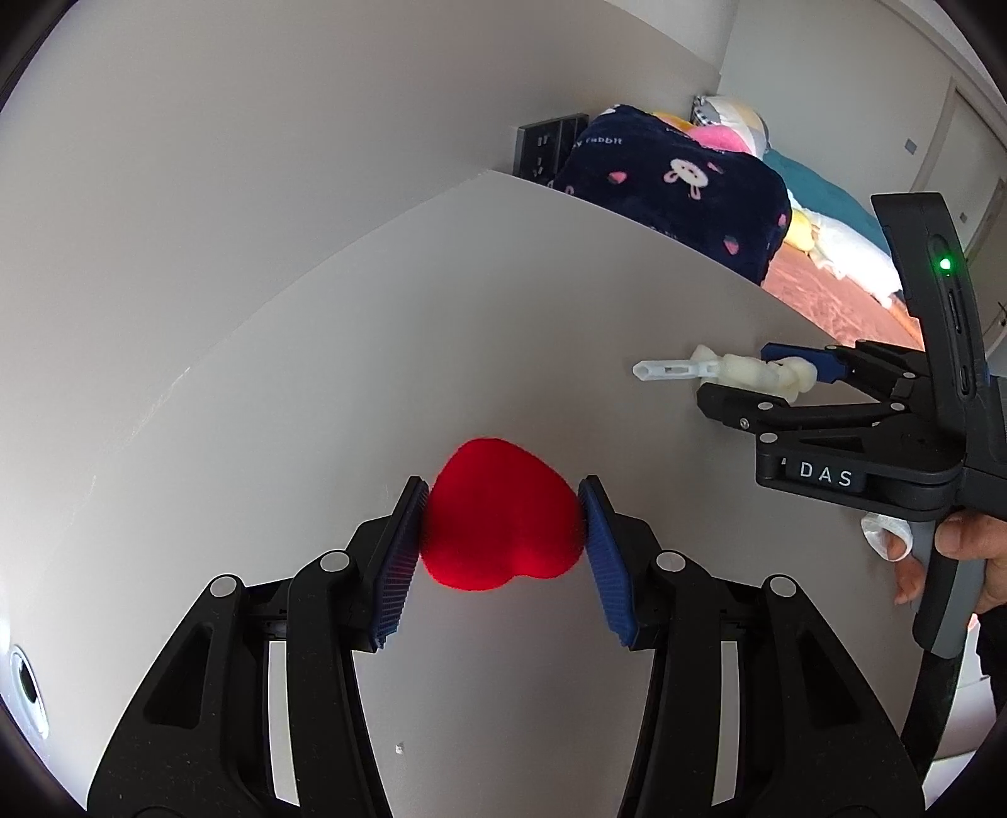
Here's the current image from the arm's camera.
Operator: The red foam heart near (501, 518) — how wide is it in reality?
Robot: Approximately 4.3 cm.
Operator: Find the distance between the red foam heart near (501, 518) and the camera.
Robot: Approximately 9.7 cm.
